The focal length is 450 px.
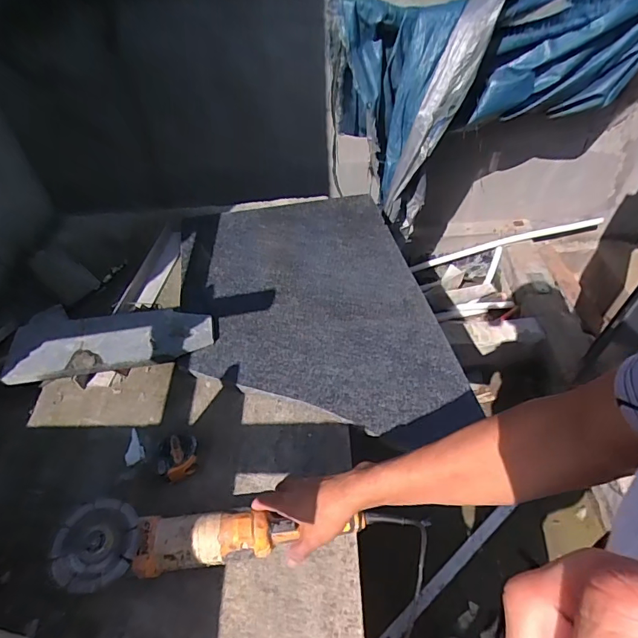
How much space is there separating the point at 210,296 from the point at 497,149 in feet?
4.04

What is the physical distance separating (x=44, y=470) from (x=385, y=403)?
1.916 ft

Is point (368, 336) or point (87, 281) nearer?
point (368, 336)

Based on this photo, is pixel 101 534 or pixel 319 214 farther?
pixel 319 214

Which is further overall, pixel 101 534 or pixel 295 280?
pixel 295 280

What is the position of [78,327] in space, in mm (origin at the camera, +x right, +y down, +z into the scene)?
(-470, 17, 871)

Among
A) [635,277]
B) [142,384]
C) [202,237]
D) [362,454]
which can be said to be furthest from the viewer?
[635,277]

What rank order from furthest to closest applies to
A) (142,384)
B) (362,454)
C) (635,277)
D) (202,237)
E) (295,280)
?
(635,277), (202,237), (295,280), (142,384), (362,454)

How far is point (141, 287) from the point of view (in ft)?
3.33

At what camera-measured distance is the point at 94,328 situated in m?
0.88

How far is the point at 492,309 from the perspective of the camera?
1940 millimetres

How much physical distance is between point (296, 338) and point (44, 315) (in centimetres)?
52.6

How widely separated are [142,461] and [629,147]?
205.4cm

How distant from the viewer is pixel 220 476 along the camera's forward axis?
2.352 ft

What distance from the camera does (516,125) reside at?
1432mm

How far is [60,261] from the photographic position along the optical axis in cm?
110.6

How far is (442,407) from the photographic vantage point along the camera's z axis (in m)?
0.76

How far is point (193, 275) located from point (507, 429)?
0.81m

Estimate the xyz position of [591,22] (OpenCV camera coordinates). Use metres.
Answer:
(0.732, -0.798, 1.200)

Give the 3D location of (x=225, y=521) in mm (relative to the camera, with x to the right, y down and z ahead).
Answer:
(-127, 275, 605)

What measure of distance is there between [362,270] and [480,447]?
24.73 inches

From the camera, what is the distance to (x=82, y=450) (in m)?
0.76

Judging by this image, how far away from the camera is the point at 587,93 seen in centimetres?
132.6
